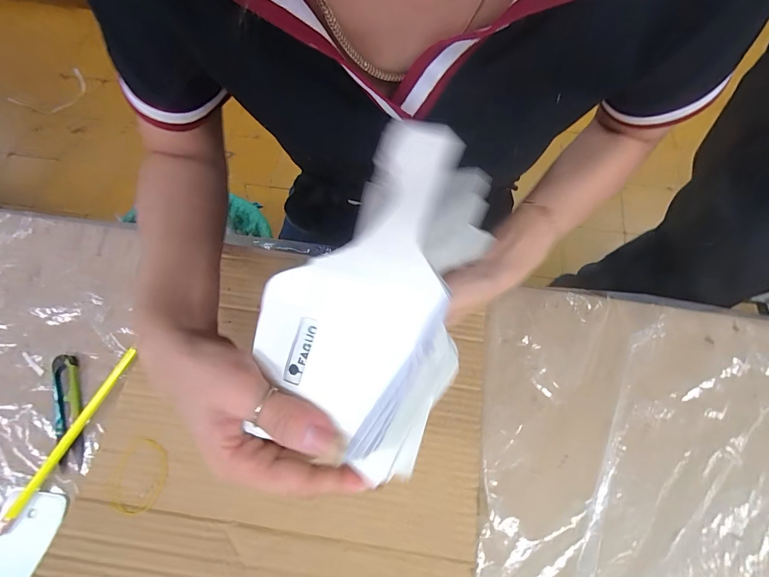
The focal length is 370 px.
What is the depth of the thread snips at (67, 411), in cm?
31.5
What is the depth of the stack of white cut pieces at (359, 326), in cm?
21.0
